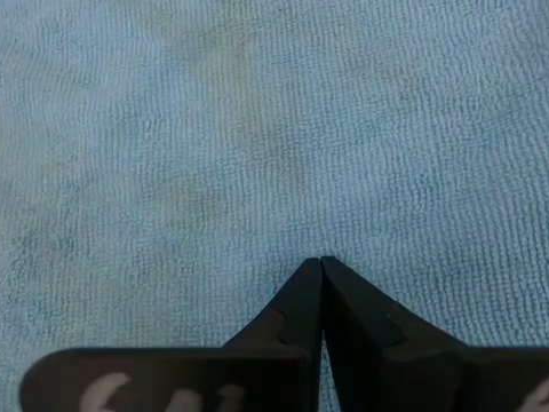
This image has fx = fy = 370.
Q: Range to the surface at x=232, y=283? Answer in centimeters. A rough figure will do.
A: 11 cm
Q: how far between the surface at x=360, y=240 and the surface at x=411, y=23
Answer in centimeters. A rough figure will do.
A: 7 cm
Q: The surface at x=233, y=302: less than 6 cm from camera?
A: no
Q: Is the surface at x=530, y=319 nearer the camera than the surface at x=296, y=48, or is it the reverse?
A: the surface at x=530, y=319
